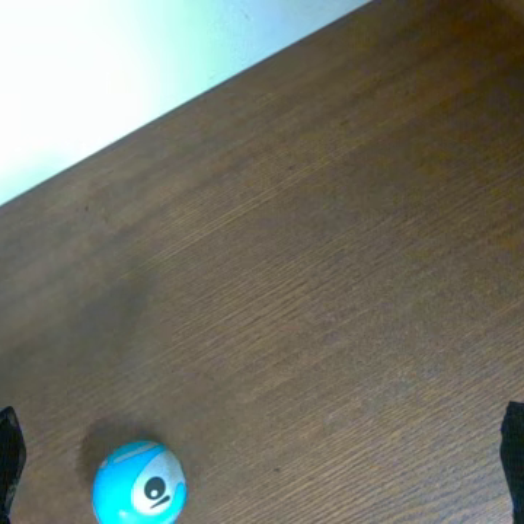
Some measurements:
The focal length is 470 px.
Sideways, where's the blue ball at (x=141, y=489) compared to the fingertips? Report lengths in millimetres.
From here, 65 millimetres left.
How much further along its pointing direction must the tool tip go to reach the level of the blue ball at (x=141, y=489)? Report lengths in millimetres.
Around 126 millimetres to go.
